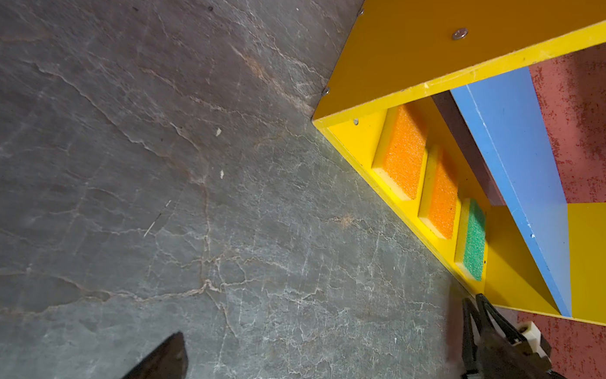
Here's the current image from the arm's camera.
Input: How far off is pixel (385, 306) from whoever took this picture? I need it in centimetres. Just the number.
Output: 34.8
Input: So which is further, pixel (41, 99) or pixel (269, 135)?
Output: pixel (269, 135)
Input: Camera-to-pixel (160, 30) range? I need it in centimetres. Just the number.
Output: 20.2
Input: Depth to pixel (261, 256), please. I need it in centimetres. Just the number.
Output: 24.2
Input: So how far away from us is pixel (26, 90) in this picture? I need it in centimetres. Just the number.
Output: 16.0
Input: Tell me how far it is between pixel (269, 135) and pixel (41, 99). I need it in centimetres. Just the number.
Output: 13.9
